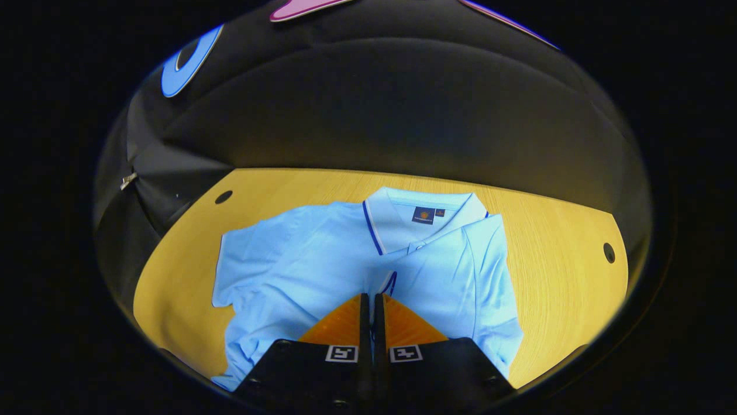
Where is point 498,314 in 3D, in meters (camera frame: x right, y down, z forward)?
(0.119, 0.110, 0.112)

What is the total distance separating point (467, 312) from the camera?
0.123 meters

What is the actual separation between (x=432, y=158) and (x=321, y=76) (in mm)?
195

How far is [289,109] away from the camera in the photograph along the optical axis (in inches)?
8.13

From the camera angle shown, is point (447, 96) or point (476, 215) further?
point (476, 215)

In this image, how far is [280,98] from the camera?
7.41 inches

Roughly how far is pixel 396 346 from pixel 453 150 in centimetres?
24.9

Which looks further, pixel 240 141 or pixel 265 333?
pixel 240 141

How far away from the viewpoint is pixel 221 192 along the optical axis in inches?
13.28

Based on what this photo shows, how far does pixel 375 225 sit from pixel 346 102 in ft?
0.565

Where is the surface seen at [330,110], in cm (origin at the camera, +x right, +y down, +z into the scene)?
(-4.8, -13.9, 20.5)

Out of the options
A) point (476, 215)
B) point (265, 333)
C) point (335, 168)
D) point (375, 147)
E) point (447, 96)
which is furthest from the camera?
point (335, 168)

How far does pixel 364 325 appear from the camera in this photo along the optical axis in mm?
87

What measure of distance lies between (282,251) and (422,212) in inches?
7.05

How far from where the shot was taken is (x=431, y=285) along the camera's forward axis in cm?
15.2

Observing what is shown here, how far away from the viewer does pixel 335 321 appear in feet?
0.299

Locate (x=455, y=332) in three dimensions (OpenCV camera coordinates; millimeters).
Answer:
(73, 118, 110)

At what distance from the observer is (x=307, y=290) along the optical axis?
0.161 metres

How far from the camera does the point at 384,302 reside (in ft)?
0.382

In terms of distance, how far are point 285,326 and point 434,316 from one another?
0.135 metres

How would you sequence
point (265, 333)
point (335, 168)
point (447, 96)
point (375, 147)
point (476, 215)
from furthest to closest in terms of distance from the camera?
point (335, 168) → point (375, 147) → point (476, 215) → point (447, 96) → point (265, 333)

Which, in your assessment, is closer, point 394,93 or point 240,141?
point 394,93

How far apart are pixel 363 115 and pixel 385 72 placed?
7.2cm
